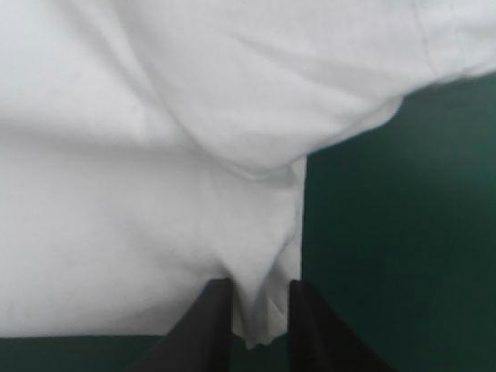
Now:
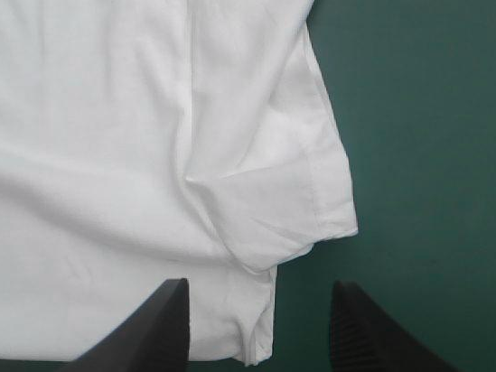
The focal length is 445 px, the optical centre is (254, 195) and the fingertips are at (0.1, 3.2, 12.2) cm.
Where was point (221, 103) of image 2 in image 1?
out of view
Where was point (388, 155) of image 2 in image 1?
out of view
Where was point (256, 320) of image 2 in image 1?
[267, 266]
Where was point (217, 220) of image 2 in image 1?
[143, 48]
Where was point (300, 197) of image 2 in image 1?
out of view
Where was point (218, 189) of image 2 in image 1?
out of view
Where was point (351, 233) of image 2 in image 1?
out of view
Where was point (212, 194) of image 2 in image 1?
out of view
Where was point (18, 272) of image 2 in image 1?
out of view
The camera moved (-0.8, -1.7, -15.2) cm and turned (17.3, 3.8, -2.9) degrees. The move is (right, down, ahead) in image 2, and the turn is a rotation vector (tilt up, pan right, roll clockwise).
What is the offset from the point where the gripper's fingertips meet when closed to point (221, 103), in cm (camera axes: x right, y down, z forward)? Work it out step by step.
Same point in image 1: out of view, so can't triangulate
Depth ≈ 26.1 cm
Right of the camera = (x - centre x) * depth / focal length = (221 - 254) * 26.1 / 445 = -1.9 cm
Down from the camera = (y - centre y) * depth / focal length = (103 - 195) * 26.1 / 445 = -5.4 cm
From the fingertips = (right, down, depth) - fingertips = (-1.9, -5.4, 26.1) - (0.1, 3.2, 12.2) = (-2.0, -8.6, 13.9) cm
Between the fingers? no
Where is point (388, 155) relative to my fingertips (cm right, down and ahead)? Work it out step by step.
Same point in image 1: out of view, so can't triangulate
Depth ≈ 26.6 cm
Right of the camera = (x - centre x) * depth / focal length = (388 - 254) * 26.6 / 445 = 8.0 cm
Down from the camera = (y - centre y) * depth / focal length = (155 - 195) * 26.6 / 445 = -2.4 cm
From the fingertips = (right, down, depth) - fingertips = (8.0, -2.4, 26.6) - (0.1, 3.2, 12.2) = (7.9, -5.6, 14.4) cm
Between the fingers? no
